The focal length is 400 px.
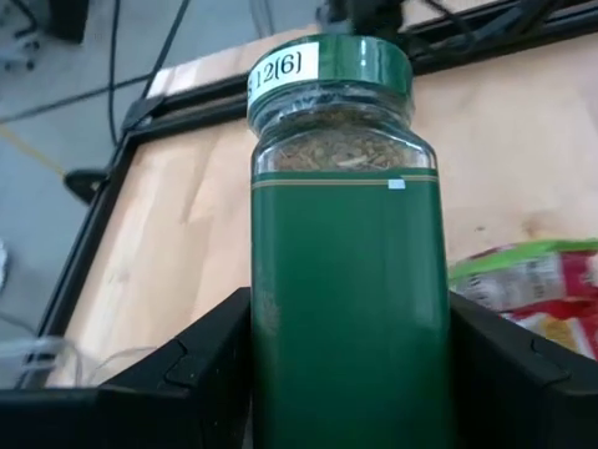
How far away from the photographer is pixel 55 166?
2.343 metres

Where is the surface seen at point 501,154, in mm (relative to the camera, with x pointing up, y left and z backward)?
(64, -184, -365)

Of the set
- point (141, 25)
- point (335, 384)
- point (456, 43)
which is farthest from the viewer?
point (141, 25)

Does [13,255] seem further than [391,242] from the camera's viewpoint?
Yes

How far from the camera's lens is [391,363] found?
7.5 centimetres

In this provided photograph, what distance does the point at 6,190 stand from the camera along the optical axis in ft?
7.825

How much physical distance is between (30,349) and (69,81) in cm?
311.4

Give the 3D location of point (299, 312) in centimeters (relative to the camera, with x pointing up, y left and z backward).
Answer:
(-1.7, 0.0, -7.7)

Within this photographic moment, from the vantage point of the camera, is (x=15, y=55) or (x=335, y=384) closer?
(x=335, y=384)

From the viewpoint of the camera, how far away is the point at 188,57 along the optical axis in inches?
98.02

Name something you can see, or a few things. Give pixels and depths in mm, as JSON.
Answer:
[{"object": "green-labelled spice jar", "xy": [346, 250], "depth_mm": 79}, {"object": "green lid", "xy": [328, 75], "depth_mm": 86}]

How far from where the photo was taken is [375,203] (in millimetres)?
80

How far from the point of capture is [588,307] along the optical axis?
168 mm

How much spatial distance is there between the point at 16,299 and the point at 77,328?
1.755 meters

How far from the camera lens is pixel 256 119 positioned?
9.5cm

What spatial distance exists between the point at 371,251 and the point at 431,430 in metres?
0.036

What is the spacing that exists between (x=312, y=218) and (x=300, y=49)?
3.8 cm

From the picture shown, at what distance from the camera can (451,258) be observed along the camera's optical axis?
32.7 cm
